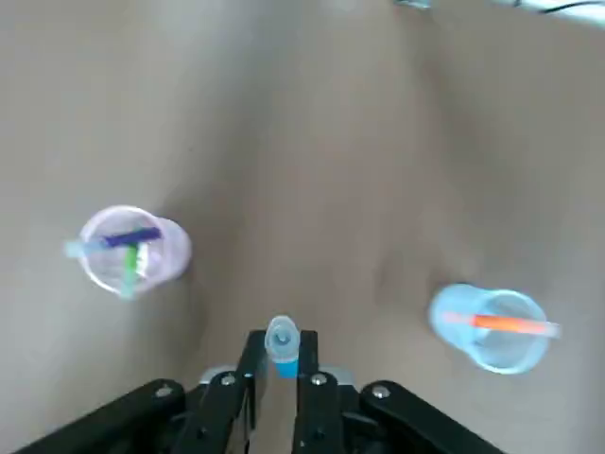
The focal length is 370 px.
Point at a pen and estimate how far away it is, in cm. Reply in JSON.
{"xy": [282, 341], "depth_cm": 15.1}
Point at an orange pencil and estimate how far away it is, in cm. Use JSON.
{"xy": [501, 324], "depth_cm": 41.4}
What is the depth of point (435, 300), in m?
0.485
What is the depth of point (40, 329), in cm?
45.7
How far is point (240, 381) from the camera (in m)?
0.110
